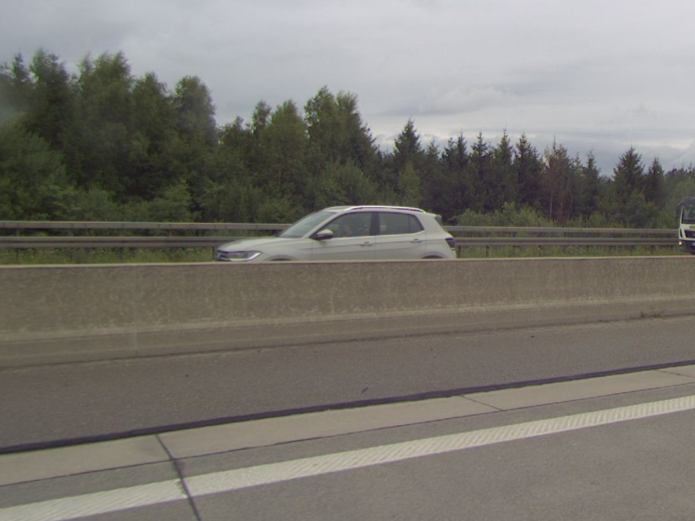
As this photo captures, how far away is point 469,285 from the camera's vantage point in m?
8.83

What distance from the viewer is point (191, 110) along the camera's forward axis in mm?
56074

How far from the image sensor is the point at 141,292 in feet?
24.2

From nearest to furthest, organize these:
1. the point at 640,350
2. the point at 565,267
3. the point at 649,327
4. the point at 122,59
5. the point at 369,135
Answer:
the point at 640,350 → the point at 649,327 → the point at 565,267 → the point at 122,59 → the point at 369,135

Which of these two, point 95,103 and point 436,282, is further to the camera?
point 95,103

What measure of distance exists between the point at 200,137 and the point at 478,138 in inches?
980

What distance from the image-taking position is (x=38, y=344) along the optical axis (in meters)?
7.03

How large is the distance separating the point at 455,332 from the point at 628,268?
3407 millimetres

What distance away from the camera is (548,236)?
40.7 feet

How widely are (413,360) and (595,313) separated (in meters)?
3.86

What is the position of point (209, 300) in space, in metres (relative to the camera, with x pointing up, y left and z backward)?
(-0.41, 1.42, -7.66)

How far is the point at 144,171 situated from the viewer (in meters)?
49.7

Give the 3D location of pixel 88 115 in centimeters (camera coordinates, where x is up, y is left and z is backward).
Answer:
(966, 1734, -5029)

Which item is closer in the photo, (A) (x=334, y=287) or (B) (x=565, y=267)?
(A) (x=334, y=287)

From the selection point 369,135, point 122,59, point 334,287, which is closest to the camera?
point 334,287

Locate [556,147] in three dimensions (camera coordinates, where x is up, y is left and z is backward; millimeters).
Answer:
(10991, -21034, -66063)

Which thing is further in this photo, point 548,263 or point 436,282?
point 548,263

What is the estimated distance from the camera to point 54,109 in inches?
1932

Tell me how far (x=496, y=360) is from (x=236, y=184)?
134 ft

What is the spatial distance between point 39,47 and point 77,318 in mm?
58421

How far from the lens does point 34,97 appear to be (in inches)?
1840

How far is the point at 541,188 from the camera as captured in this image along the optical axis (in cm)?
6811

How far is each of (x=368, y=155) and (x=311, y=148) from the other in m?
4.36
